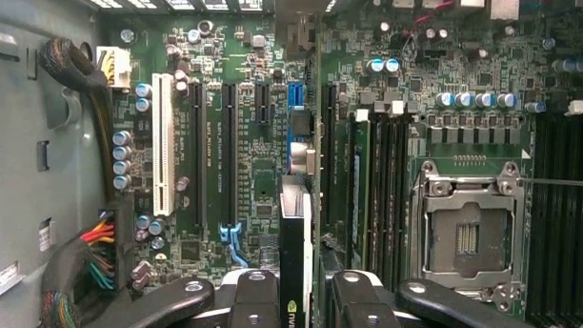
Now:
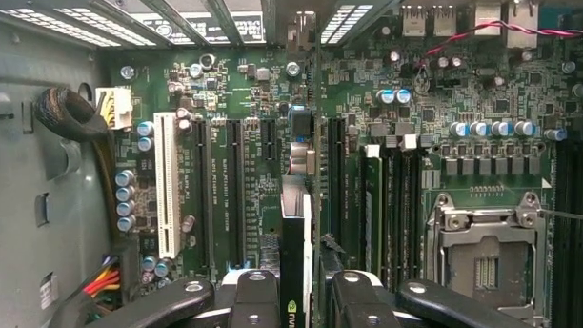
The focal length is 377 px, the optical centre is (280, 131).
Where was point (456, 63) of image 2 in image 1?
[443, 34]
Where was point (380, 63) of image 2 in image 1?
[371, 34]
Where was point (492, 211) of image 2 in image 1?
[475, 178]
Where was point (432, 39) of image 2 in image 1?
[421, 11]
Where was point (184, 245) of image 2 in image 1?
[178, 205]
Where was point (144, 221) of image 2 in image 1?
[139, 181]
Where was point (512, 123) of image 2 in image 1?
[495, 95]
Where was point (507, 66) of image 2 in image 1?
[491, 41]
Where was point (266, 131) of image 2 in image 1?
[260, 94]
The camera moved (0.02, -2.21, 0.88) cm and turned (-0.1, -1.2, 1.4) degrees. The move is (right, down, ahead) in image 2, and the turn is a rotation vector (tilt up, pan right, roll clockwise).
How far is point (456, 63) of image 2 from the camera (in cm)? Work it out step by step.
In image 1: (443, 34)
Lens distortion: small
Corrected for the turn = (443, 34) rotated by (0.1, 1.2, -1.4) degrees = (450, 28)
Shift in y = 28 - 63 = -35 px
Pixels from centre = 28 - 131 = -103 px
Depth = (focal length × move down - pixels from centre × move ahead) / shift = (377 × (-2.21) - (-103) × 0.88) / (-35) = (-833.17 - (-90.64)) / (-35) = -742.53 / (-35) = 21.2 cm
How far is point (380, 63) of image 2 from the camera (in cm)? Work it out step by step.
In image 1: (371, 34)
Lens distortion: small
Corrected for the turn = (371, 34) rotated by (0.1, 1.2, -1.4) degrees = (377, 30)
Shift in y = 30 - 63 = -33 px
Pixels from centre = 30 - 131 = -101 px
Depth = (focal length × move down - pixels from centre × move ahead) / shift = (377 × (-2.21) - (-101) × 0.88) / (-33) = (-833.17 - (-88.88)) / (-33) = -744.29 / (-33) = 22.6 cm
